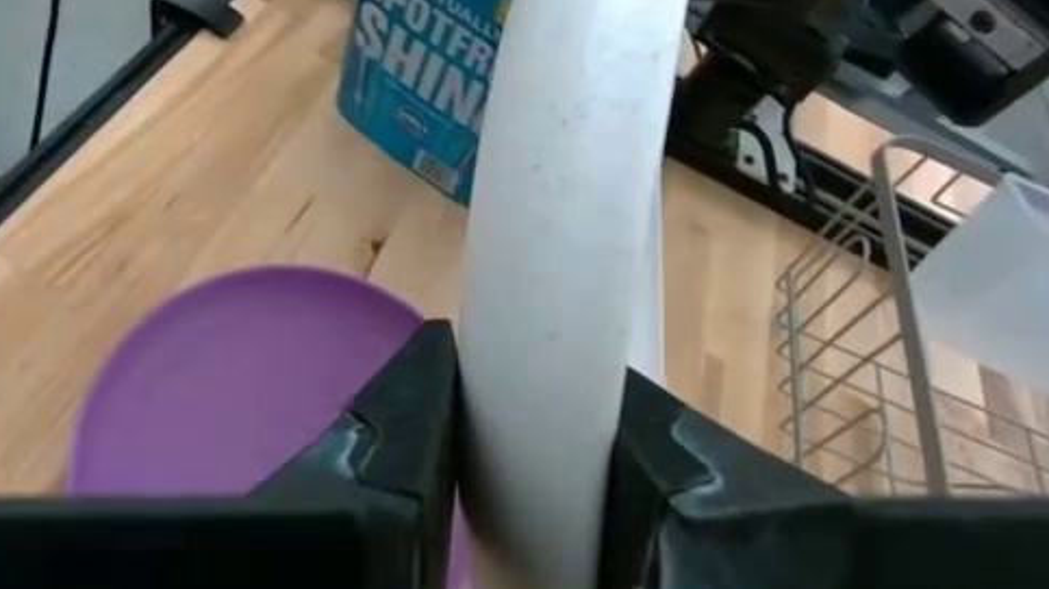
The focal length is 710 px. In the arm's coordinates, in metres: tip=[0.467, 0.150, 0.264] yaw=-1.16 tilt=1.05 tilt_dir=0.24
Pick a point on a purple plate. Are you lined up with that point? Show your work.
Purple plate: at (253, 400)
Where the gripper would land, going straight down: (491, 369)
Offset right in the image ≈ -0.030 m
Offset up in the image ≈ 0.109 m, ignoring height (the point only appears below the landing spot because of the viewpoint)
Image right, in the arm's axes = (cos(yaw), sin(yaw)) = (cos(-1.16), sin(-1.16)) = (0.399, -0.917)
Image up, in the arm's axes = (-sin(yaw), cos(yaw)) = (0.917, 0.399)
Move = offset right × image right + offset up × image up = -0.030 × (0.399, -0.917) + 0.109 × (0.917, 0.399) = (0.088, 0.071) m
New position = tip + move = (0.467, 0.150) + (0.088, 0.071) = (0.555, 0.221) m
Distance to move = √(0.088² + 0.071²) = 0.113 m
Lined up (within 0.02 m)? 0.113 ≥ 0.02, so no
